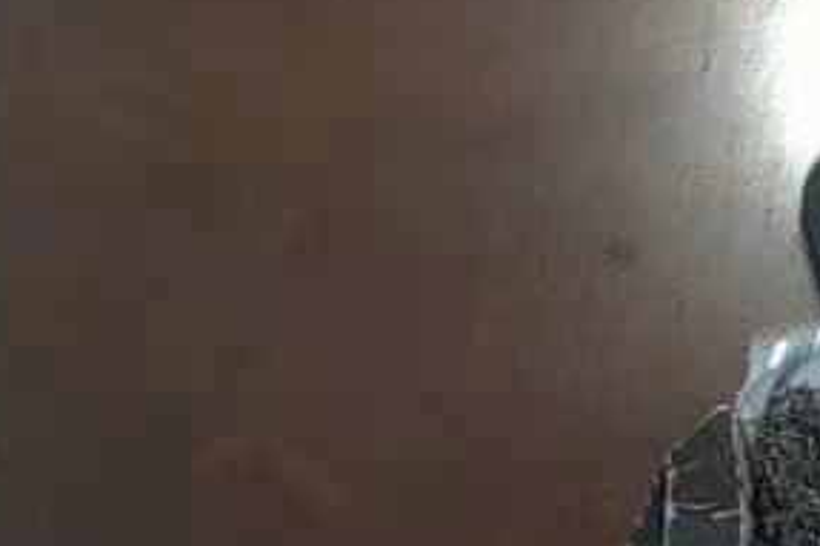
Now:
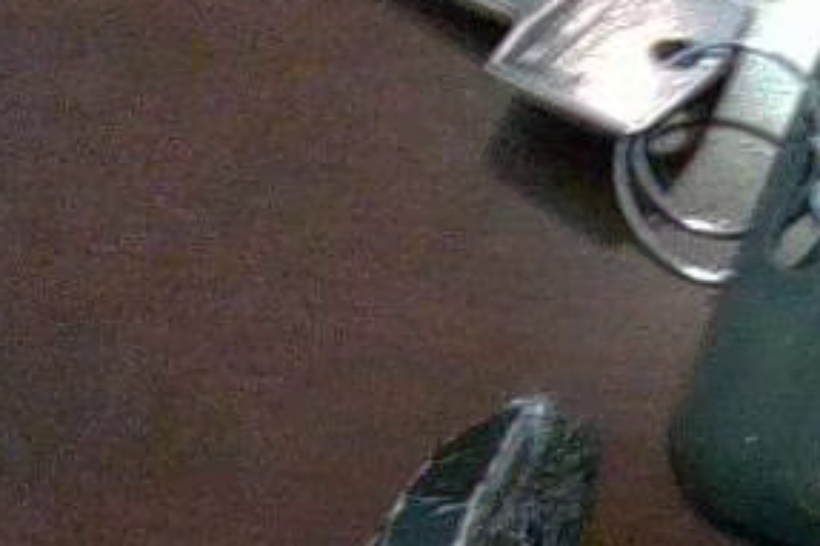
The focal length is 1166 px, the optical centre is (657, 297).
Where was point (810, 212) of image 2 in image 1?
moved
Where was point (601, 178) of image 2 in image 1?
moved
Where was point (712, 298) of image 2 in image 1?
moved
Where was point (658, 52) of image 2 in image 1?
moved
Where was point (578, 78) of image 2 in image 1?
moved
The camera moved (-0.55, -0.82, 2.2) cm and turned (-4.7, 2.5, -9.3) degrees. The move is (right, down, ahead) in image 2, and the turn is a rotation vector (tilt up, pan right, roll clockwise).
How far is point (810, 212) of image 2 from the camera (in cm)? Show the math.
In image 1: it moved, so can't triangulate
Estimated depth ≈ 11.9 cm
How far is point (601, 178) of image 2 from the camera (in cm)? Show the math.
In image 1: it moved, so can't triangulate
Estimated depth ≈ 12.4 cm
